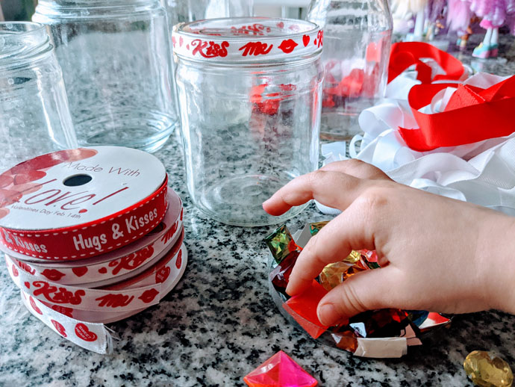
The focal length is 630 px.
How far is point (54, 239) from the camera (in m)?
0.256
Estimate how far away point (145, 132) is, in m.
0.432
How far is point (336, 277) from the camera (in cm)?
28.0
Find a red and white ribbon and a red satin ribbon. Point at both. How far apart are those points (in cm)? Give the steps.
Red and white ribbon: pixel (112, 259), depth: about 26.5 cm
Red satin ribbon: pixel (423, 70), depth: about 46.5 cm
Offset across the image: about 21.9 cm
Depth offset = 46.5 - 26.5 = 20.0 cm
Straight-line distance = sqrt(offset across the image^2 + depth offset^2) = sqrt(21.9^2 + 20.0^2) = 29.7 cm
